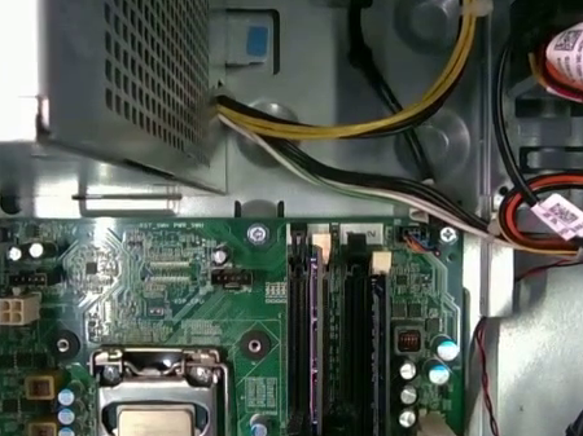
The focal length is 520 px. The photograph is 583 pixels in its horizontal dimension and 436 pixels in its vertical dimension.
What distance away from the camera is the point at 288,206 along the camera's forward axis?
206mm

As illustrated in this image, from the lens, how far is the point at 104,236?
198 mm

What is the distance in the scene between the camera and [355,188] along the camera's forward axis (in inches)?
7.67

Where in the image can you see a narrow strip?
(316, 346)

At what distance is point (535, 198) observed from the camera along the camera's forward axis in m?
0.138

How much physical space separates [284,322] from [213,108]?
84 millimetres

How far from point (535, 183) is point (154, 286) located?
139 millimetres

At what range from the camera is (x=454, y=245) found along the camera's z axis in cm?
19.6

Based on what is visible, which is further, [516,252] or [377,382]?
[516,252]

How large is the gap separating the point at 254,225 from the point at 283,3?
3.55 inches

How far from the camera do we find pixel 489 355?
20.8 cm

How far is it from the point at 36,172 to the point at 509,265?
0.172 meters

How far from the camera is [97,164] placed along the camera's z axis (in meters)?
0.080

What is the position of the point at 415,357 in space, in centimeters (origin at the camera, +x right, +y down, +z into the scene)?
(4.6, 5.2, 19.0)

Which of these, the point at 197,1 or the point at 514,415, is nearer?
the point at 197,1

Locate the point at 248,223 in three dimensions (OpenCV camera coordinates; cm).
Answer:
(-1.7, 0.2, 19.8)

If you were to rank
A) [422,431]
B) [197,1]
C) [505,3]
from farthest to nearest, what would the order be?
1. [505,3]
2. [422,431]
3. [197,1]

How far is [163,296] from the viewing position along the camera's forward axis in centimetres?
19.7
